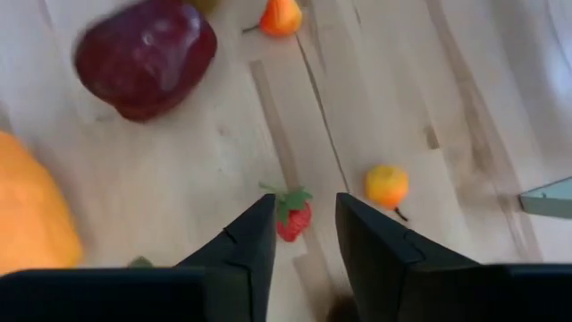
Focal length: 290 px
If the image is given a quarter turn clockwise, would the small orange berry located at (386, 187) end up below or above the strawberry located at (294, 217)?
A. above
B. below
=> B
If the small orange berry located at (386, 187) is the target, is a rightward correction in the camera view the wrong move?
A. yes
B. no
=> B
